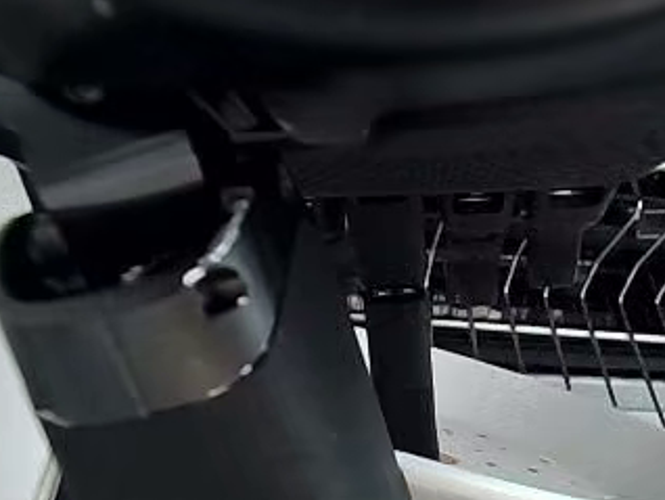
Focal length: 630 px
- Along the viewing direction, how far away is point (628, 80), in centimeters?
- roughly 5.0 cm
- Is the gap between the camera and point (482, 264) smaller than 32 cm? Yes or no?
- yes
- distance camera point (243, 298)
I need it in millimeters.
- roughly 56 mm
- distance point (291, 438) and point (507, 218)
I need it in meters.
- roughly 0.101 m
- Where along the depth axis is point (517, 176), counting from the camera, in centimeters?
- roughly 7.5 cm
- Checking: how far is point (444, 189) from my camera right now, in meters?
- roughly 0.082 m
